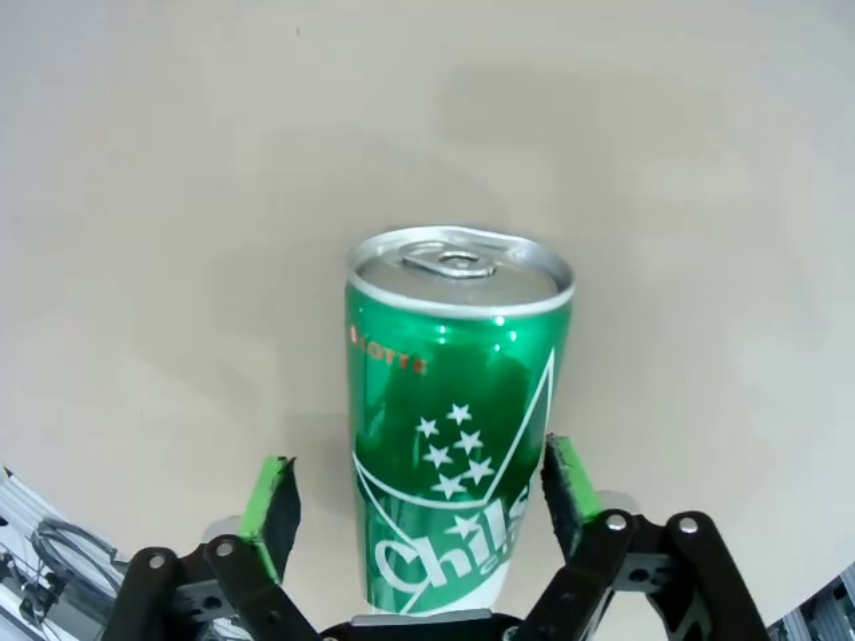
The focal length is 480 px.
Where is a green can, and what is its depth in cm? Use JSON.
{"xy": [454, 441], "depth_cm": 10.5}
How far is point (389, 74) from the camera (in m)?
0.11
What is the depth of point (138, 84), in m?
0.12
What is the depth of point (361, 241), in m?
0.13
